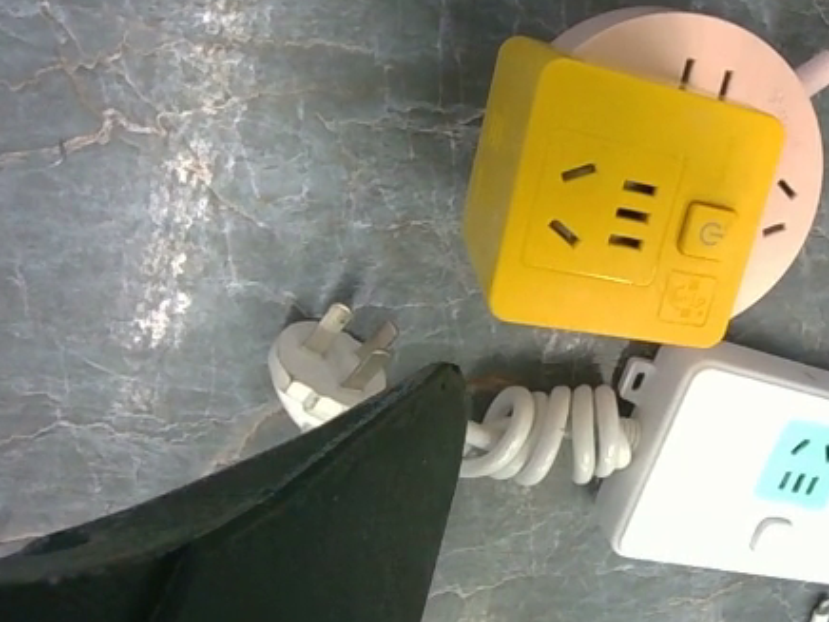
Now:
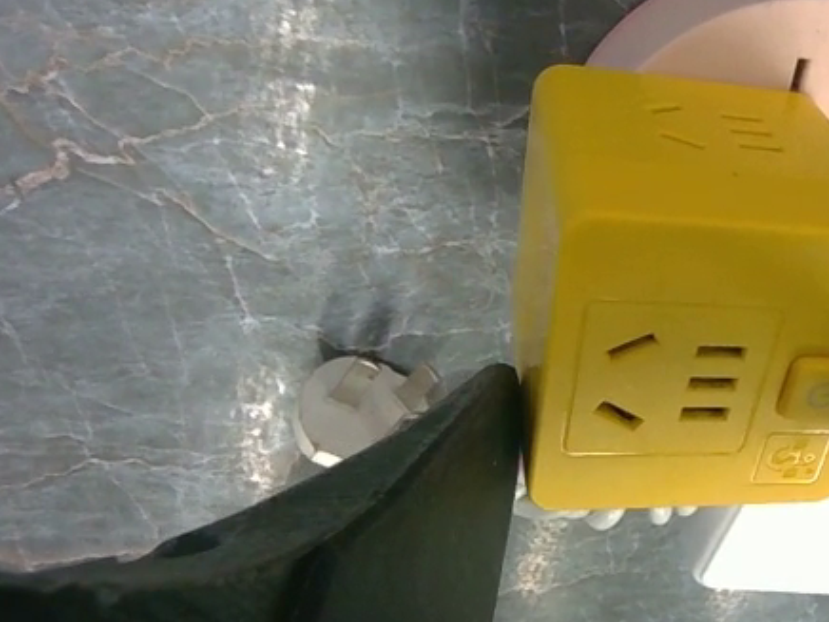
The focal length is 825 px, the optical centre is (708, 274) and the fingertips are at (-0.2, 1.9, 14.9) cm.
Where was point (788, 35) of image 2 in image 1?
[680, 40]
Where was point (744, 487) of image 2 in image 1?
[653, 322]
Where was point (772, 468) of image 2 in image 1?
[674, 306]
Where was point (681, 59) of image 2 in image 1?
[605, 48]
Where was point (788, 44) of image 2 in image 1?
[680, 47]
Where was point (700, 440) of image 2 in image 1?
[622, 268]
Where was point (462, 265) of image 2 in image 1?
[422, 243]
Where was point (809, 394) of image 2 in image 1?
[700, 232]
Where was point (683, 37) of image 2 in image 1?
[606, 31]
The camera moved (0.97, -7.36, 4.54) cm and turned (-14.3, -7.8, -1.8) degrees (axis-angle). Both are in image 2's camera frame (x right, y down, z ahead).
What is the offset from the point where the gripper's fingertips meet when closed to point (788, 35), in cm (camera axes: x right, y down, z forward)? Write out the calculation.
In image 1: (680, 40)
Lens distortion: small
Corrected for the turn = (680, 40) rotated by (14.3, 7.8, 1.8) degrees = (808, -206)
Disparity in y = -206 - 35 = -241 px
Pixels from centre = -206 - 274 = -480 px
Depth = (focal length * move down - pixels from centre * move ahead) / disparity = (825 * (-7.36) - (-480) * 4.54) / (-241) = (-6072 - (-2179.2)) / (-241) = -3892.8 / (-241) = 16.2 cm
Right of the camera = (x - centre x) * depth / focal length = (788 - 708) * 16.2 / 825 = 1.6 cm
Down from the camera = (y - centre y) * depth / focal length = (35 - 274) * 16.2 / 825 = -4.7 cm
Offset = (right, down, depth) - fingertips = (1.6, -4.7, 16.2) - (-0.2, 1.9, 14.9) = (1.8, -6.6, 1.3) cm
If I closed now, would that point be between the fingertips? no
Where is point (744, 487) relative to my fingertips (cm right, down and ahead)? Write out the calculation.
In image 1: (653, 322)
Lens distortion: small
Corrected for the turn = (653, 322) rotated by (14.3, 7.8, 1.8) degrees = (768, 114)
Disparity in y = 114 - 487 = -373 px
Pixels from centre = 114 - 274 = -160 px
Depth = (focal length * move down - pixels from centre * move ahead) / disparity = (825 * (-7.36) - (-160) * 4.54) / (-373) = (-6072 - (-726.4)) / (-373) = -5345.6 / (-373) = 14.3 cm
Right of the camera = (x - centre x) * depth / focal length = (744 - 708) * 14.3 / 825 = 0.6 cm
Down from the camera = (y - centre y) * depth / focal length = (487 - 274) * 14.3 / 825 = 3.7 cm
Offset = (right, down, depth) - fingertips = (0.6, 3.7, 14.3) - (-0.2, 1.9, 14.9) = (0.8, 1.8, -0.6) cm
If I closed now, would that point be between the fingertips? yes
